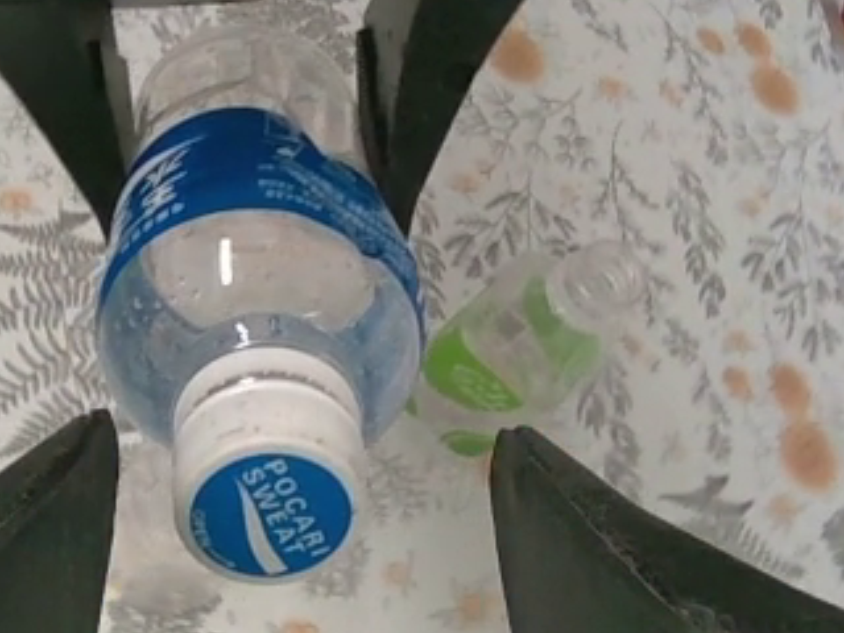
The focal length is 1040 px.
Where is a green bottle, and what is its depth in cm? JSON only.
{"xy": [526, 344], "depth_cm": 41.6}
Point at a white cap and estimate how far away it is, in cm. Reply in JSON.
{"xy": [267, 449], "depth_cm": 15.2}
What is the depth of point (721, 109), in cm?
68.5
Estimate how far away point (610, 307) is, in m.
0.397
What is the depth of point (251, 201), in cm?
18.1
